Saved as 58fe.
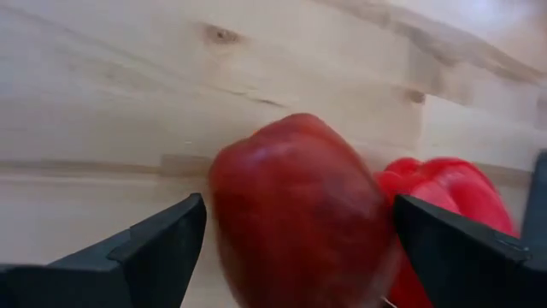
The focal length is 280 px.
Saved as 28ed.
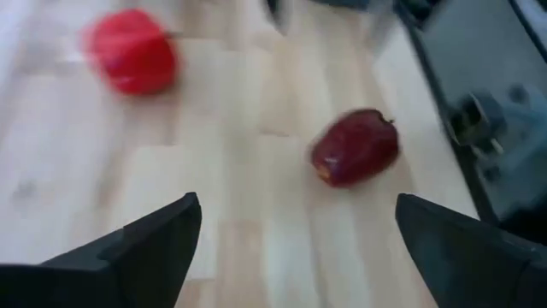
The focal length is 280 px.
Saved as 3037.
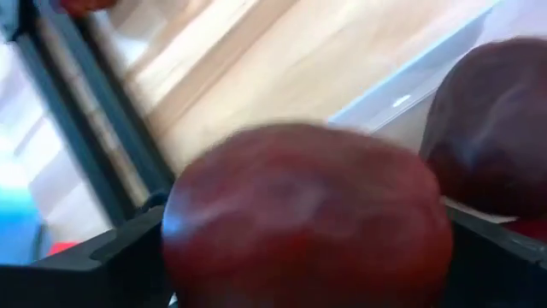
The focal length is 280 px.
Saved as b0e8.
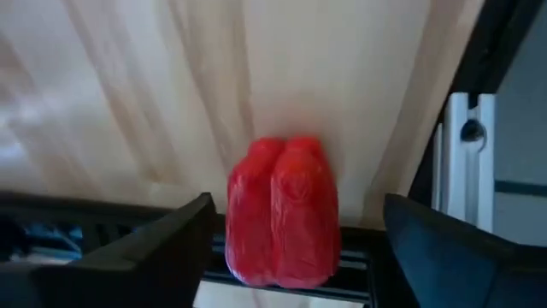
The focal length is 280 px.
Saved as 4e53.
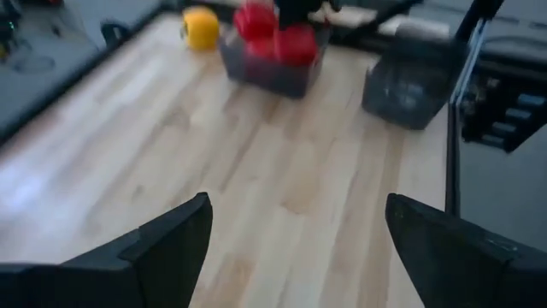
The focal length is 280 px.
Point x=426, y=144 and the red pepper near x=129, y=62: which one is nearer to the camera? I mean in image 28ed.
red pepper near x=129, y=62
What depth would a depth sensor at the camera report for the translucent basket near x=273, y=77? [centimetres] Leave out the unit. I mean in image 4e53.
52.3
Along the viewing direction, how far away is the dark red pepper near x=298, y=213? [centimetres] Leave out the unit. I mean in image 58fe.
8.6
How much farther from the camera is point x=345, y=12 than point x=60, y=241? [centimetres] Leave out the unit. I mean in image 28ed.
18.2
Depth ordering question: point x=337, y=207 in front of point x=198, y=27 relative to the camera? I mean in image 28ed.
yes
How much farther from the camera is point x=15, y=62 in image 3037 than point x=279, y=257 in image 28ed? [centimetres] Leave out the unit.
4.6
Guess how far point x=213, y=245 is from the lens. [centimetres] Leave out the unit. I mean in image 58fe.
14.5
